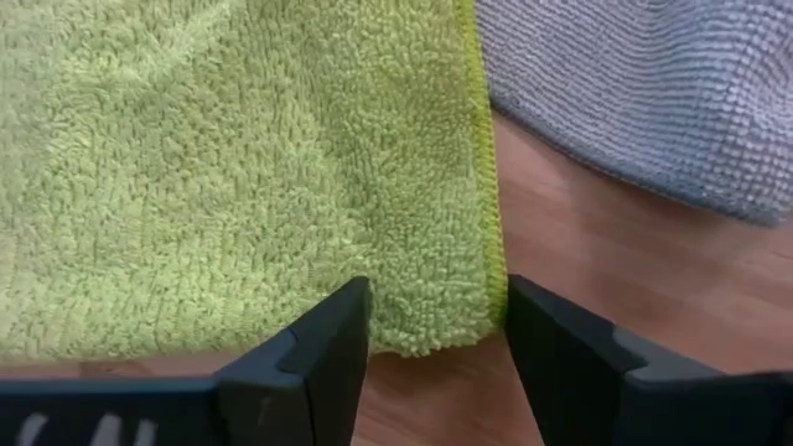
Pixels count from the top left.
1. from the fingertips, is the lime green towel @ (245,149) under 100mm away
yes
